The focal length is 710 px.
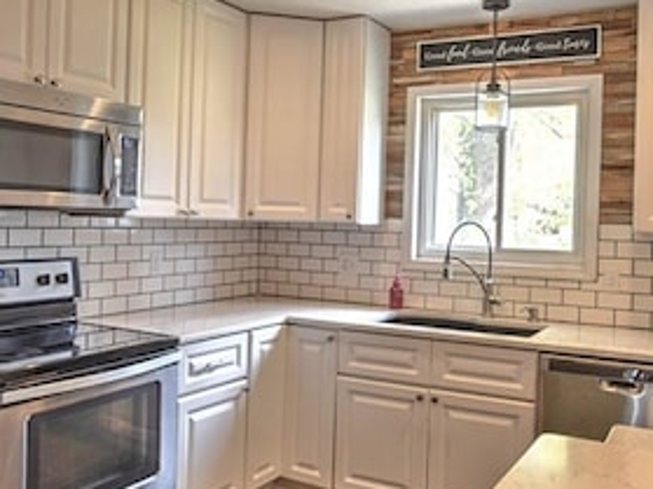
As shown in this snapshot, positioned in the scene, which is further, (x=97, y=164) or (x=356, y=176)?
(x=356, y=176)

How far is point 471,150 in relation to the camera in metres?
3.71

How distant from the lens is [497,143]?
3.64 m

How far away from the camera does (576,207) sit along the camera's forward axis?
341 cm

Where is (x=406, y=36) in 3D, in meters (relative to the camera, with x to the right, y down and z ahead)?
(0.43, -1.12, 3.78)

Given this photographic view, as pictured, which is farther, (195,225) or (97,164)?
(195,225)

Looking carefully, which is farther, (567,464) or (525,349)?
(525,349)

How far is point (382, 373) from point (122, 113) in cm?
156

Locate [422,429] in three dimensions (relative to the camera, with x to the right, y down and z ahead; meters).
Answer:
(0.42, 0.80, 3.09)

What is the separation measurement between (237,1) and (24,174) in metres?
1.45

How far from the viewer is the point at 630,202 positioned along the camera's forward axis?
127 inches

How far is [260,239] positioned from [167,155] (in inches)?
46.1

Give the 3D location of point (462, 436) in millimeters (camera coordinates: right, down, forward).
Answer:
(578, 808, 3002)

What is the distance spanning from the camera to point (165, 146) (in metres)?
3.12

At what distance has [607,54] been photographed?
3.27 m

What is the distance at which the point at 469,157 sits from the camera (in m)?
3.71

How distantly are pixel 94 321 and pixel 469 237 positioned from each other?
186 cm

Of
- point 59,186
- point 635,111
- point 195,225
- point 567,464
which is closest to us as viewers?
point 567,464

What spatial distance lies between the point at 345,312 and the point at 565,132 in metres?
1.41

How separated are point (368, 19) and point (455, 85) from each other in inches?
22.0

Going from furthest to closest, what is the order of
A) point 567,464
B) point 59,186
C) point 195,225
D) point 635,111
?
1. point 195,225
2. point 635,111
3. point 59,186
4. point 567,464

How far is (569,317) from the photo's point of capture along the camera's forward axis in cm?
338

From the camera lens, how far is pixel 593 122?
3.31 metres
